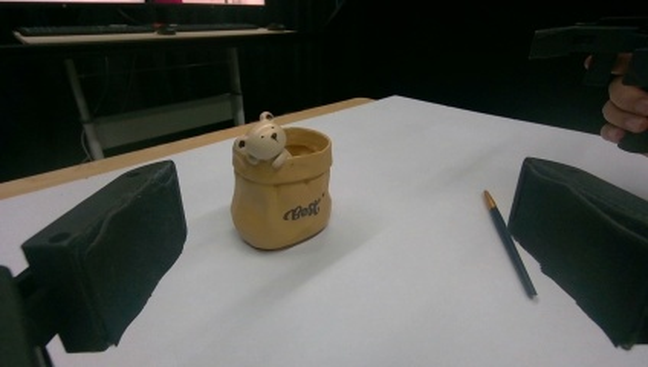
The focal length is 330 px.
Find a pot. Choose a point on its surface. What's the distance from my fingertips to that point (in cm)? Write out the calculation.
Where the fingertips would meet: pixel (353, 189), depth ≈ 11.2 cm
Pot: pixel (281, 196), depth ≈ 24.1 cm
Forward = object depth − fingertip depth = 24.1 − 11.2 = 12.9 cm
Right of the fingertips ≈ -4.0 cm
Down from the fingertips ≈ 0.7 cm
Distance = √(forward² + right² + down²) = √(12.9² + (-4.0)² + 0.7²) = 13.5 cm
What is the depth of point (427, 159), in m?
0.434
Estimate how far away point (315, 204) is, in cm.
26.1
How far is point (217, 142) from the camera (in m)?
0.476
